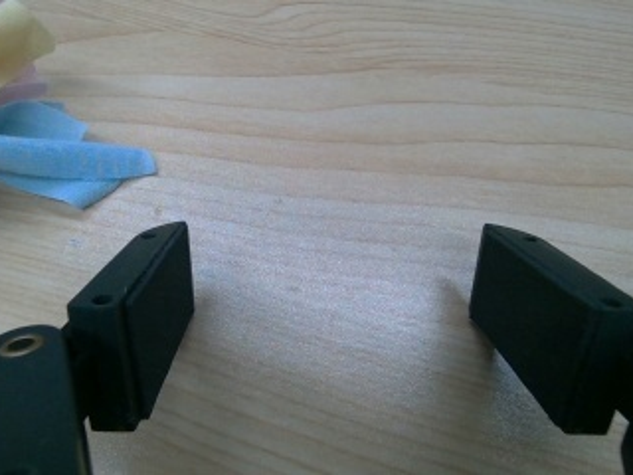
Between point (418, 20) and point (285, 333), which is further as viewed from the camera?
point (418, 20)

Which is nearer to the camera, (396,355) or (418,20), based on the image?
(396,355)

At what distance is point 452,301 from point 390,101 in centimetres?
6.7

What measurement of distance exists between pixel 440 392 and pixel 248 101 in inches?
3.90

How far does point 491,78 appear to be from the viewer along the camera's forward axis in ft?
0.472

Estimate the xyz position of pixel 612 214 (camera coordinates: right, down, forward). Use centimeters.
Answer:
(8.0, -0.6, 11.9)

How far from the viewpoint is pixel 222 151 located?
0.409ft

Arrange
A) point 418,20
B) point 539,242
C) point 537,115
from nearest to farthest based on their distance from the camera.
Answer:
point 539,242 → point 537,115 → point 418,20

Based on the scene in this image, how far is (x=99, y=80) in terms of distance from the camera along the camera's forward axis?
0.450 feet

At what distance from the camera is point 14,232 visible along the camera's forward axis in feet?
0.360

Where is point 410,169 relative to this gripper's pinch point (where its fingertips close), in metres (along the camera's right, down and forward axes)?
(0.023, -0.026, 0.012)

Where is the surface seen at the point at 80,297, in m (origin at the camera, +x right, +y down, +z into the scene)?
(-0.035, 0.009, 0.062)

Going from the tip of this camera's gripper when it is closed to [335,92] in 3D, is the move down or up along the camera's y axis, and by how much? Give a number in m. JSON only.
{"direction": "up", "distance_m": 0.053}

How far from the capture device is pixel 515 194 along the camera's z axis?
0.399 feet

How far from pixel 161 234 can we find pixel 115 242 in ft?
0.113

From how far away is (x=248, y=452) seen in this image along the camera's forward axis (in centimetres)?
8.8

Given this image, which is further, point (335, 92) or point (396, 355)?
point (335, 92)

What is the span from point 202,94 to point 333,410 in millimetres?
102

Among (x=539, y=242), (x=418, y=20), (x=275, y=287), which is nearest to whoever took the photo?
(x=539, y=242)

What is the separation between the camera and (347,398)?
9.4cm

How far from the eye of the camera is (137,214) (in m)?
0.114

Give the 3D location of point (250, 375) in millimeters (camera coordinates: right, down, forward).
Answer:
(-15, 31, 95)

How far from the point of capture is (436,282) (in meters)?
0.108

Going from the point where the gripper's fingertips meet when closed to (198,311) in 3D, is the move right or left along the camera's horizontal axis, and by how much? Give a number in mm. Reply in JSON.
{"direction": "left", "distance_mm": 32}

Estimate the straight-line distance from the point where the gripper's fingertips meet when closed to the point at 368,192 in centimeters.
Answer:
2.3

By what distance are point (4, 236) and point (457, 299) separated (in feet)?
0.385

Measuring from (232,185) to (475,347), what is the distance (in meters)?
0.075
